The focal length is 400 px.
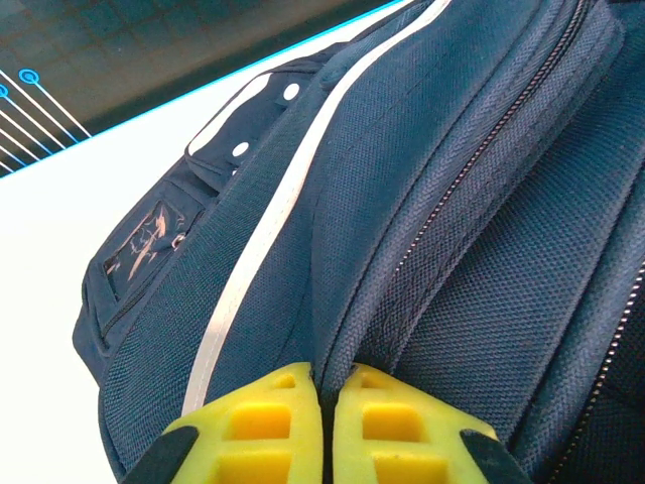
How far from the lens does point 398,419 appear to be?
2.81 inches

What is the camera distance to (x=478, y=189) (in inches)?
3.43

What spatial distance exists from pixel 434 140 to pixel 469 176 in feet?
0.037

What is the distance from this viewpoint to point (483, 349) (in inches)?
3.19

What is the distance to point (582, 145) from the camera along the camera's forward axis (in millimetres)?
90

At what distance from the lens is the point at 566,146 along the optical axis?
9.2 cm

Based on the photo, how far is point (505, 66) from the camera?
8.9 centimetres

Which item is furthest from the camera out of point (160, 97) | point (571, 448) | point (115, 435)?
point (160, 97)

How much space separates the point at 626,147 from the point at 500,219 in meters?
0.029

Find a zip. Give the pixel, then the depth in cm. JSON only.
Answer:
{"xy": [474, 162], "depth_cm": 8.7}

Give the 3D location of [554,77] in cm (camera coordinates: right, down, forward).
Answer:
(5.4, -3.8, 9.0)

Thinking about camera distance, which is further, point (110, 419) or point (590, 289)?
point (110, 419)

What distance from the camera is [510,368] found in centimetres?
7.7

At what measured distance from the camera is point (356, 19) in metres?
0.515

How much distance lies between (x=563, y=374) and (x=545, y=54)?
0.231 ft

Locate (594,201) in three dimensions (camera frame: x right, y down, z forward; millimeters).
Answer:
(58, -9, 82)

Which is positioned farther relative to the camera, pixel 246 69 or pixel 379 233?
pixel 246 69

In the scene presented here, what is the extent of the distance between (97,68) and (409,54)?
17.69 inches
